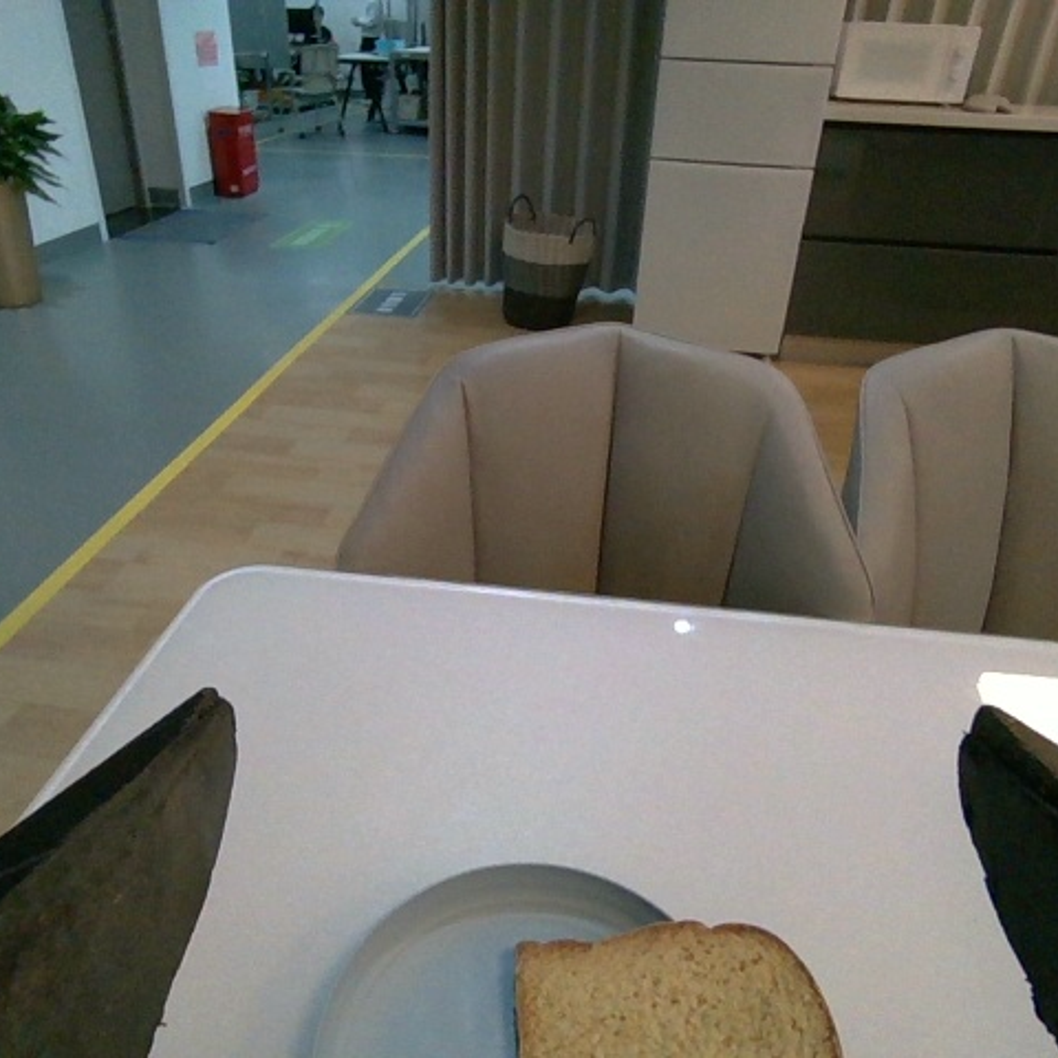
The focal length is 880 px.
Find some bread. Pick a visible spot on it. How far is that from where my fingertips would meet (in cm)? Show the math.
Where the fingertips would meet: pixel (589, 727), depth: about 10.2 cm
Bread: pixel (677, 997), depth: about 41.0 cm
Ahead = object depth - fingertip depth = 41.0 - 10.2 = 30.8 cm
Right of the fingertips: about 6.9 cm
Down from the fingertips: about 19.2 cm
Distance = sqrt(ahead^2 + right^2 + down^2) = sqrt(30.8^2 + 6.9^2 + 19.2^2) = 36.9 cm
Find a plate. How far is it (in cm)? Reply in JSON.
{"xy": [424, 970], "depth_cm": 45.5}
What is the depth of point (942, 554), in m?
0.868
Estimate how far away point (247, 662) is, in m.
0.694
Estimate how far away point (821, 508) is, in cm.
78.0
